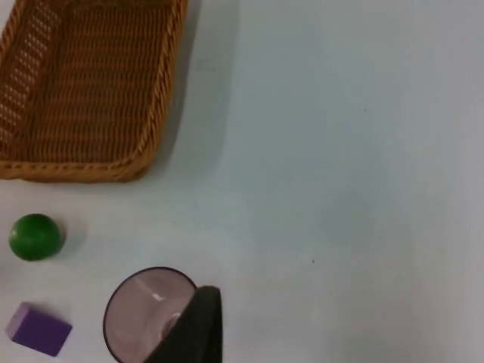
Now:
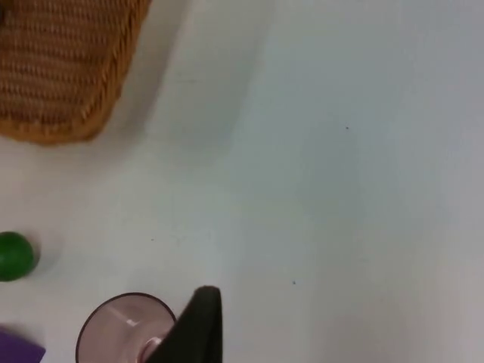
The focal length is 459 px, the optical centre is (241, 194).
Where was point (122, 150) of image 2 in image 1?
hidden
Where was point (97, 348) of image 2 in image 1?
[124, 319]
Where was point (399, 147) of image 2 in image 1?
[415, 126]
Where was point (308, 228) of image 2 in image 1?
[326, 207]
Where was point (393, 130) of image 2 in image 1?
[409, 109]
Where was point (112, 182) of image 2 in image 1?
hidden
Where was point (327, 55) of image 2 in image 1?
[342, 37]
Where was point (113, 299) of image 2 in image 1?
[138, 273]
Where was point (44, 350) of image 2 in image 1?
[70, 327]
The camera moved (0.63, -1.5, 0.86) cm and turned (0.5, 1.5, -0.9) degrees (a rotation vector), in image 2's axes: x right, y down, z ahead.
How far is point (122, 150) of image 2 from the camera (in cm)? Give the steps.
Same point in image 1: hidden, so can't triangulate
Estimated depth: about 48.3 cm
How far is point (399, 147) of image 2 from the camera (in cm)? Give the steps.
Same point in image 1: (415, 126)
Lens distortion: small
Corrected for the turn = (415, 126) rotated by (-0.5, -1.5, 0.9) degrees = (402, 133)
Shift in y = 133 - 147 = -14 px
Pixels from centre = 133 - 194 = -61 px
Depth = (focal length * move down - pixels from centre * move ahead) / shift = (459 * (-1.5) - (-61) * 0.86) / (-14) = (-688.5 - (-52.46)) / (-14) = -636.04 / (-14) = 45.4 cm
